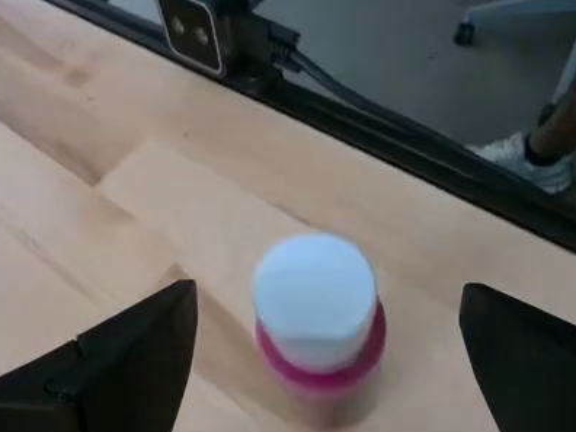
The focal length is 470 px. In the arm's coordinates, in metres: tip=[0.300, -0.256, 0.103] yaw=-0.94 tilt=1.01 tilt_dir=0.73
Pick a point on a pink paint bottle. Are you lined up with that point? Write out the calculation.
Pink paint bottle: at (320, 329)
Where the gripper would land, going straight down: (333, 312)
Offset right in the picture ≈ -0.002 m
Offset up in the picture ≈ -0.007 m
Picture right, in the arm's axes = (cos(yaw), sin(yaw)) = (cos(-0.94), sin(-0.94)) = (0.590, -0.808)
Picture up, in the arm's axes = (-sin(yaw), cos(yaw)) = (0.808, 0.590)
Move = offset right · picture right + offset up · picture up = -0.002 · (0.590, -0.808) + (-0.007) · (0.808, 0.590) = (-0.007, -0.003) m
New position = tip + move = (0.300, -0.256) + (-0.007, -0.003) = (0.293, -0.259) m
Length of the move = √((-0.007)² + (-0.003)²) = 0.008 m
Lined up (within 0.02 m)? 0.008 < 0.02, so yes
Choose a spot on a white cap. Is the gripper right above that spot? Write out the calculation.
White cap: at (313, 272)
Where the gripper would land, going straight down: (333, 312)
Offset right in the picture ≈ -0.003 m
Offset up in the picture ≈ 0.005 m
Picture right, in the arm's axes = (cos(yaw), sin(yaw)) = (cos(-0.94), sin(-0.94)) = (0.590, -0.808)
Picture up, in the arm's axes = (-sin(yaw), cos(yaw)) = (0.808, 0.590)
Move = offset right · picture right + offset up · picture up = -0.003 · (0.590, -0.808) + 0.005 · (0.808, 0.590) = (0.002, 0.005) m
New position = tip + move = (0.300, -0.256) + (0.002, 0.005) = (0.302, -0.251) m
Length of the move = √(0.002² + 0.005²) = 0.005 m
Lined up (within 0.02 m)? 0.005 < 0.02, so yes
